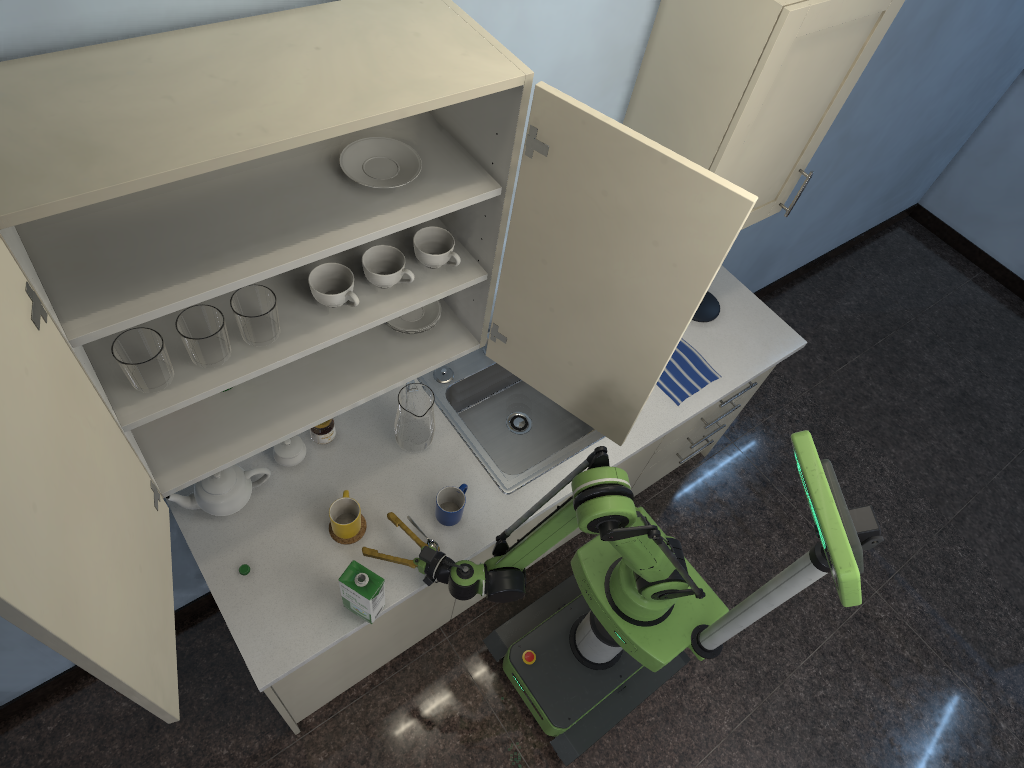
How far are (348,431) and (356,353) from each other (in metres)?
0.475

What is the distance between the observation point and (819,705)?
2.635 meters

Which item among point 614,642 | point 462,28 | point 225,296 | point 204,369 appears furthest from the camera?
point 614,642

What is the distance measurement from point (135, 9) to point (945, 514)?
3655 mm

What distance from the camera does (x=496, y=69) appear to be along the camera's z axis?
1.093 metres

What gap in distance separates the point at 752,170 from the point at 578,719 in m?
1.816

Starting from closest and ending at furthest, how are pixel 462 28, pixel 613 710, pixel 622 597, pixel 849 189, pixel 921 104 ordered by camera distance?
1. pixel 462 28
2. pixel 622 597
3. pixel 613 710
4. pixel 921 104
5. pixel 849 189

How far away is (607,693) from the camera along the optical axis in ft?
7.616

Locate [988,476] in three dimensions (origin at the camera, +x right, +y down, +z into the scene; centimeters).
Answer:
(240.5, 46.7, 341.2)

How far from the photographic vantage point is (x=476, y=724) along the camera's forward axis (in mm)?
2423

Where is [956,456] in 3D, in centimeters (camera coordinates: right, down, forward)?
(227.4, 37.1, 345.7)

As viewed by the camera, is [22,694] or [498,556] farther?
[22,694]

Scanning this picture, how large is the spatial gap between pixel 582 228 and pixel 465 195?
0.752 ft

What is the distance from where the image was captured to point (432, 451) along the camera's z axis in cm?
200.2

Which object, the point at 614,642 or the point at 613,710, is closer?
the point at 614,642

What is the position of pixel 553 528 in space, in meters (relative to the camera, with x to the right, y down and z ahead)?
(0.091, 0.319, 1.490)

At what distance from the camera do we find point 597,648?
2.236 metres

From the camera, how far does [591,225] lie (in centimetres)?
120.2

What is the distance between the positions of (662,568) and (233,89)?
131.3 cm

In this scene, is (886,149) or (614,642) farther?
(886,149)

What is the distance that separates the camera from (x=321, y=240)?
1.141 metres

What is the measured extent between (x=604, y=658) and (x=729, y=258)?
189.5 cm

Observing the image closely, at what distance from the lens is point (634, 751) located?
8.026 feet
